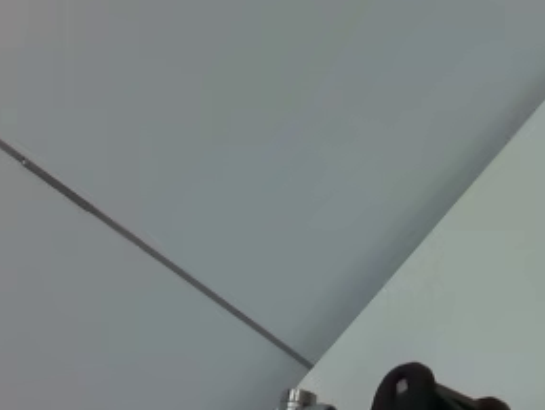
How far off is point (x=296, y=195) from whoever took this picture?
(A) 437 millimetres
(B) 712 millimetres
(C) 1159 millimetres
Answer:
B
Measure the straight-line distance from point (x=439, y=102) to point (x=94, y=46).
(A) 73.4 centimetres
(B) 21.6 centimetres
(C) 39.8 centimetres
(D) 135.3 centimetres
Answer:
B
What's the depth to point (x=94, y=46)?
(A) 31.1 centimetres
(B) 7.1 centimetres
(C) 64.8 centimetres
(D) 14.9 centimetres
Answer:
C
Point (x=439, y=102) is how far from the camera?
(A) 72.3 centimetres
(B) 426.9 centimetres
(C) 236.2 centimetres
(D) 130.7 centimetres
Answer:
A
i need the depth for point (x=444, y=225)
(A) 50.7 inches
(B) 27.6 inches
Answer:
B
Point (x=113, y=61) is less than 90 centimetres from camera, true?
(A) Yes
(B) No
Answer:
A
